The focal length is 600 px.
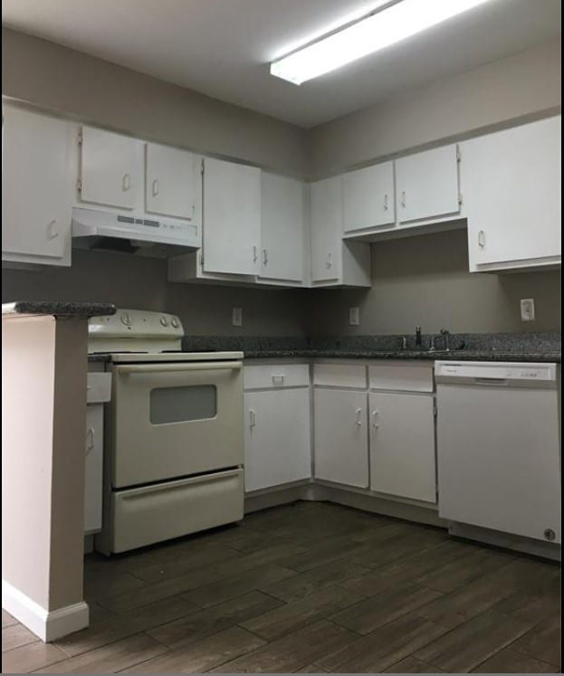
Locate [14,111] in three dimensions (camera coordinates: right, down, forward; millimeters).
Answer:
(-1235, -1043, 2742)

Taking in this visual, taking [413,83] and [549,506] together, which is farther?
[413,83]

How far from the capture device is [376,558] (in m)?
2.54

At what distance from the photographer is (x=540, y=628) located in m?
1.89

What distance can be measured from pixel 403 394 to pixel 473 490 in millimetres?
603

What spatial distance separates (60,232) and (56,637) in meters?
1.81

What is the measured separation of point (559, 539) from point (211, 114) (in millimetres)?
2872

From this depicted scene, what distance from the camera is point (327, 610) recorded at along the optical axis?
202 centimetres

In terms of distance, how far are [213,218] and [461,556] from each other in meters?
2.22

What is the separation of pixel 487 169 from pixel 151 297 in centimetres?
200

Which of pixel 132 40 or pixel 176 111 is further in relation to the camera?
pixel 176 111

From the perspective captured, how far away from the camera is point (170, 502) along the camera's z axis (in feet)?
8.98

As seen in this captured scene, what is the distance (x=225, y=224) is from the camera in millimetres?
3537

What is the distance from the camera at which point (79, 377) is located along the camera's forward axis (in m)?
1.89

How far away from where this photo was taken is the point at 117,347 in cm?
299

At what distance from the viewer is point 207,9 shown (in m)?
2.61

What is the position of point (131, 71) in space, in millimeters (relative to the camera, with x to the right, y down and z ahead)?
(-804, -1424, 3184)

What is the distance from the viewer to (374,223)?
362 centimetres

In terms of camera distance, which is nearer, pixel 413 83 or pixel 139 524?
pixel 139 524

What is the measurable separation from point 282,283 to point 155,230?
1.03 meters

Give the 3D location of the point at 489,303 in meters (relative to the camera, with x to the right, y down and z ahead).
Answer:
(1.17, -0.19, 3.37)
